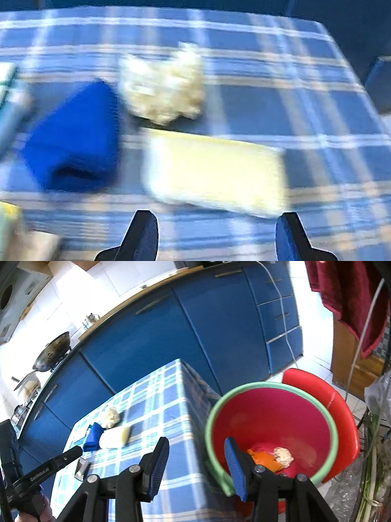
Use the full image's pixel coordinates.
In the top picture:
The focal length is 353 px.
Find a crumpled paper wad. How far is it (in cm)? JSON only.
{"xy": [164, 84], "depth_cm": 22.8}
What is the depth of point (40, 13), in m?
0.321
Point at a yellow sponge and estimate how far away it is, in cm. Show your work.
Location: (216, 170)
Opposite edges: (143, 163), (287, 183)
Apparent size = sqrt((287 - 143)^2 + (183 - 163)^2) = 145 px
Physical size ≈ 8.9 cm
Distance from the camera = focal length * physical size / apparent size = 353 * 8.9 / 145 = 21.7 cm
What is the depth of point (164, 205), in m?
0.211
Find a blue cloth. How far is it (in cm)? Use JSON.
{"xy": [77, 138], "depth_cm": 19.4}
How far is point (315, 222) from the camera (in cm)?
22.3
